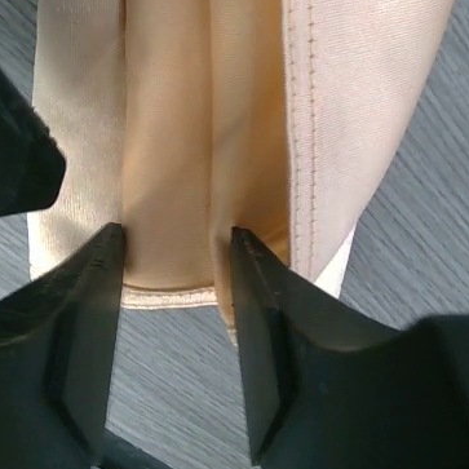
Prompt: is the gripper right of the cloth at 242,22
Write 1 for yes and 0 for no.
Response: 0

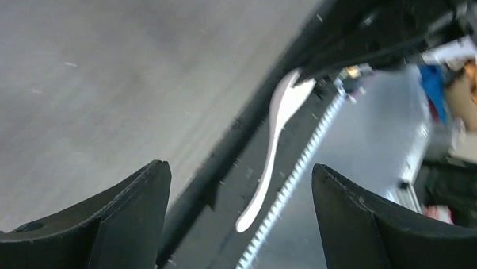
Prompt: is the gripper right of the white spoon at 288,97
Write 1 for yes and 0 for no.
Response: 0

